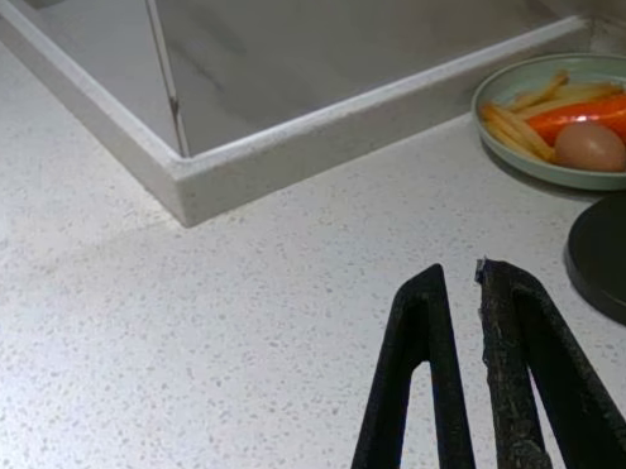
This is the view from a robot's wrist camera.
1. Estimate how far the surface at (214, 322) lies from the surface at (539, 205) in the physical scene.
9.6 inches.
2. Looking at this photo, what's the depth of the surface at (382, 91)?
25.6 inches.
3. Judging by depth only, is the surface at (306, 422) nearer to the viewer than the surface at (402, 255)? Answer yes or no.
Yes.
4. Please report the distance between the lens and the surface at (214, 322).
20.0 inches.
